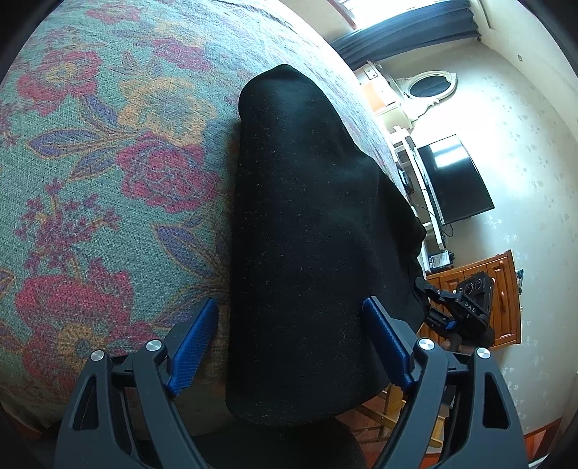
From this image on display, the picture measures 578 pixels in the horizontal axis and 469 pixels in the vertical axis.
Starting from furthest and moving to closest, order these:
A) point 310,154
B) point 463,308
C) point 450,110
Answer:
1. point 450,110
2. point 463,308
3. point 310,154

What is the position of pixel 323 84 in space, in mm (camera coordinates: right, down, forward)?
(82, -394, 443)

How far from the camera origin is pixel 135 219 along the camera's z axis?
7.1 centimetres

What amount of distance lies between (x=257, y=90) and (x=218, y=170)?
70mm

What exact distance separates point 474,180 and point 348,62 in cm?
210.5

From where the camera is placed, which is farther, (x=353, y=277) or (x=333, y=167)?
(x=333, y=167)

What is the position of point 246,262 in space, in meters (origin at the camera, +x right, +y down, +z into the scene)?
(-0.019, 0.009, 0.097)

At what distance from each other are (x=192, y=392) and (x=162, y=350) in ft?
0.121

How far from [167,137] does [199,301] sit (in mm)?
81

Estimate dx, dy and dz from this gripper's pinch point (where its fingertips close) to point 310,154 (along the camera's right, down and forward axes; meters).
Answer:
(0.014, -0.092, 0.004)

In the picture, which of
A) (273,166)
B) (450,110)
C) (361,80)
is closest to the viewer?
(273,166)

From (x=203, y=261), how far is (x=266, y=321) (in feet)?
0.127

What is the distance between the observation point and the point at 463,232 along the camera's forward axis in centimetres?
138.7

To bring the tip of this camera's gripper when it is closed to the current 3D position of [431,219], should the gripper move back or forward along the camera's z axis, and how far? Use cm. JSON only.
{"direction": "forward", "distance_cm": 121.3}

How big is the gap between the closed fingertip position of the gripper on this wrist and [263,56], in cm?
29.0

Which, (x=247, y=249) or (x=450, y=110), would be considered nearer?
(x=247, y=249)

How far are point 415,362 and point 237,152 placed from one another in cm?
14.4

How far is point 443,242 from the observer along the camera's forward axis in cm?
132.1

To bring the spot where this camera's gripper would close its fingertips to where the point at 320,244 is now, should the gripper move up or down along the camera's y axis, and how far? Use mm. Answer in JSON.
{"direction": "up", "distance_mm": 34}

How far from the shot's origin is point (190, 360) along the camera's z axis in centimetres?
6.8

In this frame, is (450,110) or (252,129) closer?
(252,129)

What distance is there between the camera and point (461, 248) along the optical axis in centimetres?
138.1

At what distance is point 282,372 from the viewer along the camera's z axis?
8.4 cm

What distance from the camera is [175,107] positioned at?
0.094 m

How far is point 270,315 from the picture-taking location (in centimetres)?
9.1

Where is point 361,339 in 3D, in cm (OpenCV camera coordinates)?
(3.9, 5.3, 10.9)

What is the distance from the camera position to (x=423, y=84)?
71.21 inches
